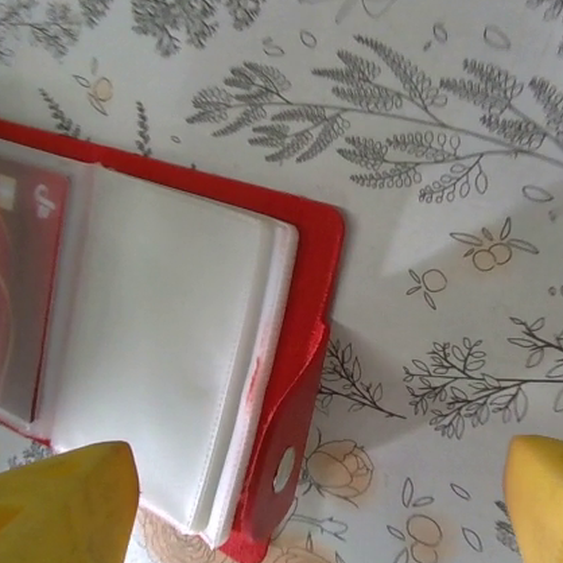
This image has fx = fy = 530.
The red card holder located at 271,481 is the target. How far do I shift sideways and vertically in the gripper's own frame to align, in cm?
left by 1.2 cm, down by 3.1 cm
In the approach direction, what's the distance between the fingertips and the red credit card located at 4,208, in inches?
3.8 in
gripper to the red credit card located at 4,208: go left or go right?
left
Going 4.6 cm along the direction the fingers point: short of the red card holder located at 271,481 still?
no
